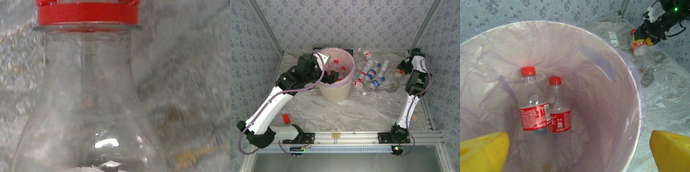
**Question:** Can you see whether the spot at pixel (x=143, y=165) or the spot at pixel (x=195, y=22) is farther from the camera?
a) the spot at pixel (x=195, y=22) b) the spot at pixel (x=143, y=165)
**Answer:** a

**Question:** What's the 3D distance the spot at pixel (x=2, y=111) to the spot at pixel (x=56, y=155)?
a) 80 millimeters b) 177 millimeters
**Answer:** a

**Question:** Is the spot at pixel (x=2, y=111) or is the spot at pixel (x=132, y=20) the farther one from the camera?
a) the spot at pixel (x=132, y=20) b) the spot at pixel (x=2, y=111)
**Answer:** b

**Question:** depth from camera for the spot at pixel (x=56, y=155)
a) 125 millimeters b) 15 millimeters c) 61 millimeters d) 30 millimeters
**Answer:** c

**Question:** How far away from the viewer does the spot at pixel (x=191, y=157) sit?
a) 220 millimeters b) 27 millimeters c) 109 millimeters d) 54 millimeters
**Answer:** c

